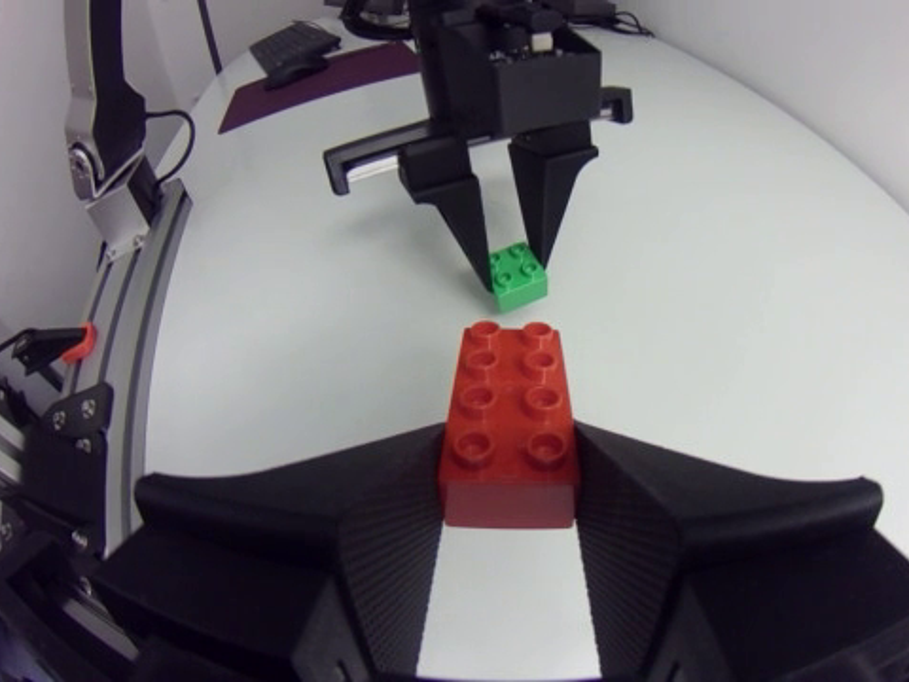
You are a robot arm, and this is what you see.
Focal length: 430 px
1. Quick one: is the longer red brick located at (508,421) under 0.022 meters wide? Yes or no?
No
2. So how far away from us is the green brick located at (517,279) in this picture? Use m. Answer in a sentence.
The green brick located at (517,279) is at a depth of 0.244 meters.
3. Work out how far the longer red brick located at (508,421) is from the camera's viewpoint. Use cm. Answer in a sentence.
The camera is separated from the longer red brick located at (508,421) by 10.9 centimeters.
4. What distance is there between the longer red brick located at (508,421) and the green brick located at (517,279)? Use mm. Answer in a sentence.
The distance separating the longer red brick located at (508,421) and the green brick located at (517,279) is roughly 143 millimeters.
